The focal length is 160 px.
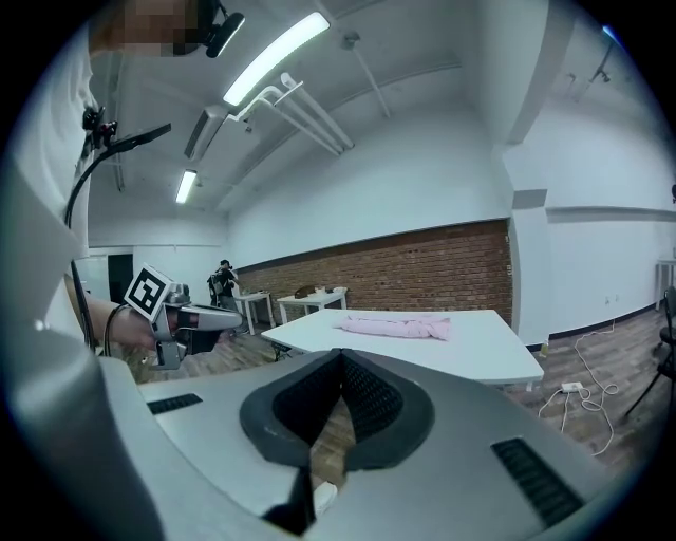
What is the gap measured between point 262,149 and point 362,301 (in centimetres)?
289.5

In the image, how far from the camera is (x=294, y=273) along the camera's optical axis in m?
2.771

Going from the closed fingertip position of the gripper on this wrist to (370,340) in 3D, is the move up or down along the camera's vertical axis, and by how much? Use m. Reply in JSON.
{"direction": "down", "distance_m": 0.230}

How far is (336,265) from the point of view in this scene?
2.312m

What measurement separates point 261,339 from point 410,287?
2.564 meters

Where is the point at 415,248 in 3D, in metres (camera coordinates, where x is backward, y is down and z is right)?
(-1.755, -0.288, 0.864)

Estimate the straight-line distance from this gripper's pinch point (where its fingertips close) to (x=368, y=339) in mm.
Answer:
602

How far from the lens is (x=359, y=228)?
1.950 meters

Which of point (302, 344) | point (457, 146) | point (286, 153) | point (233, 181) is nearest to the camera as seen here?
point (302, 344)

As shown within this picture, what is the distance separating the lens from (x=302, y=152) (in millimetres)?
2245

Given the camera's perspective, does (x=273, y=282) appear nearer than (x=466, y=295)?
No

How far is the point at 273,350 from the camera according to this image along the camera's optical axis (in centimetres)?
213.4

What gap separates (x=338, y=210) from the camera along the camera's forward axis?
2077 millimetres

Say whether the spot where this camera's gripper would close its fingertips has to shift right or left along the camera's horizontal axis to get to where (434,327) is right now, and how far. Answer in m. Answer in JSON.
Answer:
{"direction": "right", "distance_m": 0.383}

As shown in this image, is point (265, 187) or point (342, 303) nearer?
point (342, 303)

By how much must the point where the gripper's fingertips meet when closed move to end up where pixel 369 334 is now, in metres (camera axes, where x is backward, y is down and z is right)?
(-0.592, 0.227, 0.132)

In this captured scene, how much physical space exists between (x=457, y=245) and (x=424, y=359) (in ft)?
5.198

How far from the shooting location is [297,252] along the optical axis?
2.522 meters

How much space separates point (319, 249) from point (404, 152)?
5.802ft

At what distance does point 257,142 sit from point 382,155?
157.4cm

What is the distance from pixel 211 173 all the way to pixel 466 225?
13.449ft

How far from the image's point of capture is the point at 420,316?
31.06 inches

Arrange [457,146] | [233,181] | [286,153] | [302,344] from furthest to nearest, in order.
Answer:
1. [233,181]
2. [286,153]
3. [457,146]
4. [302,344]

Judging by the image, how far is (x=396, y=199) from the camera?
5.529 ft

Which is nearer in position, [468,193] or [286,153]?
[468,193]

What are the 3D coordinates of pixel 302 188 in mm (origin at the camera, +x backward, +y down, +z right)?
(-2362, -1375, -634)

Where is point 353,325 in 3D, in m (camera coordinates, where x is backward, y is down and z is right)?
(-0.775, 0.264, 0.058)
